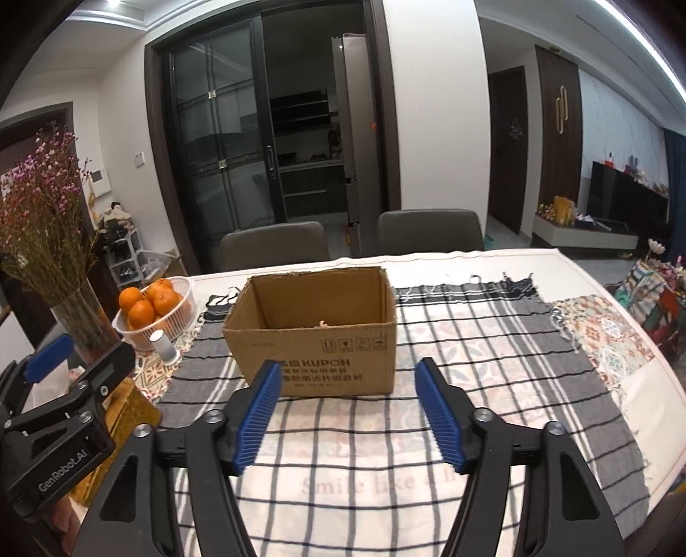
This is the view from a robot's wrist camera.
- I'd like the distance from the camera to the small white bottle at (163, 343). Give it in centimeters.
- About 45cm from the camera.
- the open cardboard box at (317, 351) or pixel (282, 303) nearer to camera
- It looks like the open cardboard box at (317, 351) is nearer.
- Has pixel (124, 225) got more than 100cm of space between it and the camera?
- Yes
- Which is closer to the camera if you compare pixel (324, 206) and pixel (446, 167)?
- Closer: pixel (446, 167)
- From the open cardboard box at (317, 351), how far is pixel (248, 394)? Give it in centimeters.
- approx 25cm
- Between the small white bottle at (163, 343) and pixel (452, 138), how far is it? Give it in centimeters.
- Around 163cm, point to point.
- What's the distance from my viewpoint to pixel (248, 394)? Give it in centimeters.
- Estimated at 9cm.
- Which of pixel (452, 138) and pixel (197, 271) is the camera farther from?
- Pixel (197, 271) is more distant.
